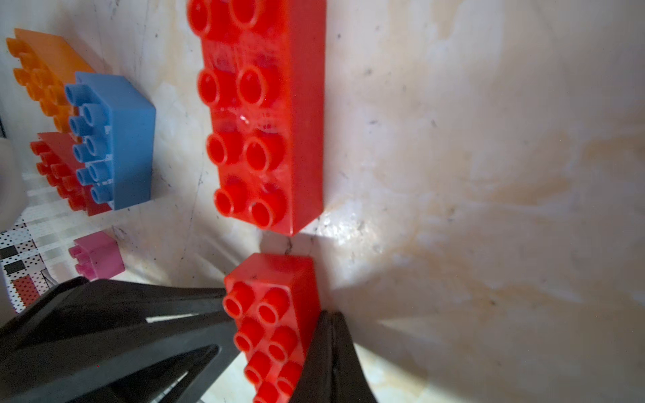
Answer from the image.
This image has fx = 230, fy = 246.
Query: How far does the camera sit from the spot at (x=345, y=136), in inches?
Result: Looks like 3 inches.
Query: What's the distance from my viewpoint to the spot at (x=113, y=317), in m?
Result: 0.10 metres from the camera.
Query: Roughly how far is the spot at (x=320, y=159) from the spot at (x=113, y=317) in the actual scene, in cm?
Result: It comes to 12 centimetres.
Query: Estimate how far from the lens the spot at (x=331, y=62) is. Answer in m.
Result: Looks like 0.07 metres.
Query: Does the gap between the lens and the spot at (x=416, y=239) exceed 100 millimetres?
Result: no
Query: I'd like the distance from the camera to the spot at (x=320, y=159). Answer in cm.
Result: Approximately 8 centimetres.
